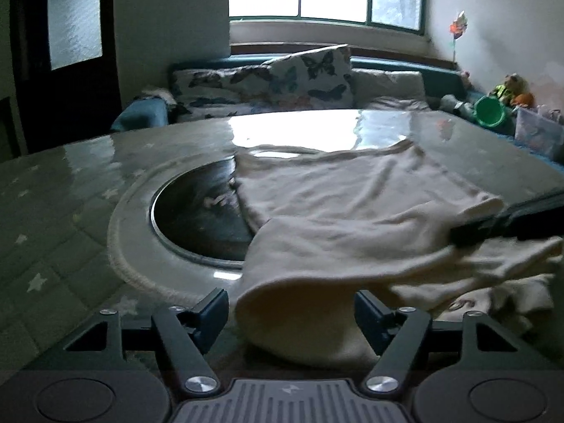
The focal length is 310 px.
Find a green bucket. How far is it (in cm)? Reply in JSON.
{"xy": [491, 112], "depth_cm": 178.9}
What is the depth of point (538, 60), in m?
1.45
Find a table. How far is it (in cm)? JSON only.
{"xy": [40, 227], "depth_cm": 26.8}
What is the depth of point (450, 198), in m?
0.32
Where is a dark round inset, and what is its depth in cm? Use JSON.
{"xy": [198, 214], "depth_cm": 30.4}
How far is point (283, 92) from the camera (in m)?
1.75
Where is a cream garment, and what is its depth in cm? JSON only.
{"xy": [353, 193], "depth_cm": 33.0}
